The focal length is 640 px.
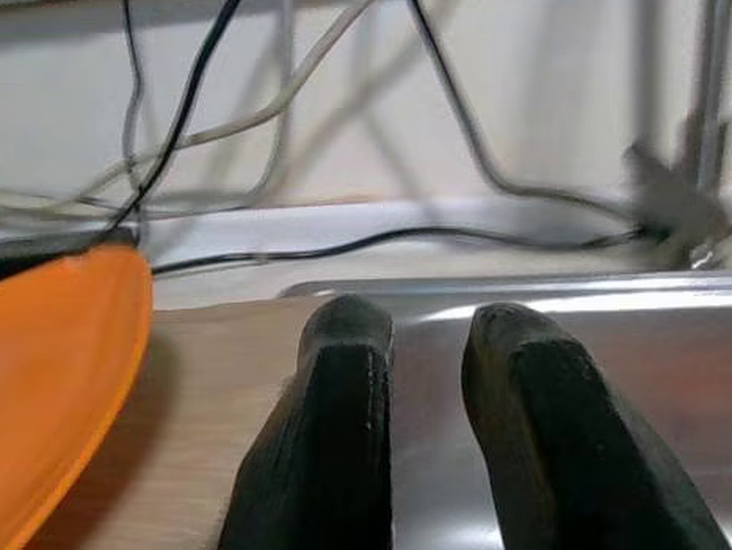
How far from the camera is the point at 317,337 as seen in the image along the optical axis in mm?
87

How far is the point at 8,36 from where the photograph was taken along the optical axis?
0.48 meters

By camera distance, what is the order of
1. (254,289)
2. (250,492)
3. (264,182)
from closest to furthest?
(250,492), (254,289), (264,182)

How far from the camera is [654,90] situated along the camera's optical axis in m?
0.41

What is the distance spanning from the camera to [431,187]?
466mm

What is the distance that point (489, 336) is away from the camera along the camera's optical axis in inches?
3.43

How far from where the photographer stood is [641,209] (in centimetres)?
42.5

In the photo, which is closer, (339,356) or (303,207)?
(339,356)

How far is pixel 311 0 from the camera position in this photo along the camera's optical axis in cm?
42.3

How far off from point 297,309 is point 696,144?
0.25m

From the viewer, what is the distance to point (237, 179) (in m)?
0.49

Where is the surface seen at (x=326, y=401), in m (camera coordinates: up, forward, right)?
(-0.014, 0.070, -0.004)

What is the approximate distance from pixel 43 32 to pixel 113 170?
0.370ft

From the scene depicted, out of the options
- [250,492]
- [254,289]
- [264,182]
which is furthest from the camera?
[264,182]

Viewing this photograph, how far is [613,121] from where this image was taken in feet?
1.39

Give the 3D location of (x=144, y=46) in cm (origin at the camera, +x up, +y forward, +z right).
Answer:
(16.7, 45.7, -16.0)

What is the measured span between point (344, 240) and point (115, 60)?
0.21 metres

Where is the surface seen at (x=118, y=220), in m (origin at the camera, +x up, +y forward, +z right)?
(0.040, 0.464, -0.182)

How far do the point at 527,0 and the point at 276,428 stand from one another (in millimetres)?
404

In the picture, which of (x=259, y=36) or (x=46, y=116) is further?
(x=46, y=116)

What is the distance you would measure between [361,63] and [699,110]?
219mm

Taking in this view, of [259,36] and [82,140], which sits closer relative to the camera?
[259,36]

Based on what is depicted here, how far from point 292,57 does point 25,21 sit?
0.701 feet
